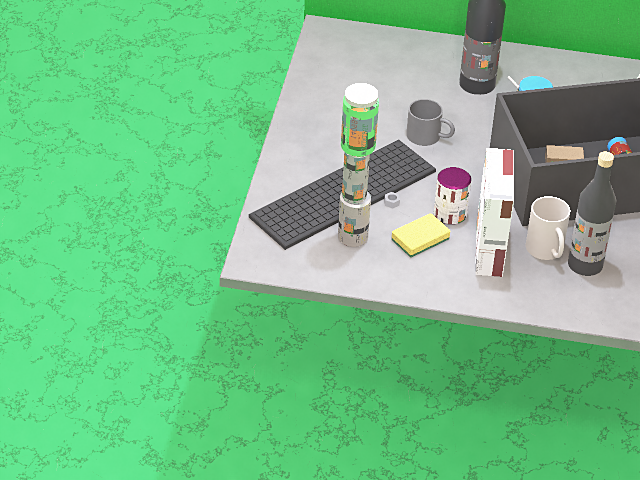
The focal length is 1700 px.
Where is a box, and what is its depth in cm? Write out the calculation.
Position in the image: (494, 212)
Opposite edges: (486, 275), (503, 149)
Apparent size = sqrt((503 - 486)^2 + (275 - 149)^2) = 127 px
Real size: about 27.2 cm
Distance = focal length * real size / apparent size = 1700 * 27.2 / 127 = 364.1 cm
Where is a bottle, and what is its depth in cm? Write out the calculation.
Position in the image: (593, 221)
Opposite edges: (577, 210), (612, 217)
Apparent size = sqrt((612 - 577)^2 + (217 - 210)^2) = 36 px
Real size: about 7.4 cm
Distance = focal length * real size / apparent size = 1700 * 7.4 / 36 = 349.4 cm
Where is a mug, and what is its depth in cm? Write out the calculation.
Position in the image: (547, 228)
Opposite edges: (542, 259), (552, 197)
Apparent size = sqrt((552 - 542)^2 + (259 - 197)^2) = 63 px
Real size: about 13.5 cm
Distance = focal length * real size / apparent size = 1700 * 13.5 / 63 = 364.3 cm
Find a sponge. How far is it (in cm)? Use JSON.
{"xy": [420, 235], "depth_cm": 367.5}
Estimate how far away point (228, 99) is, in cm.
505.9
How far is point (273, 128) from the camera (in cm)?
396.7
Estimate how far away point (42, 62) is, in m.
5.159
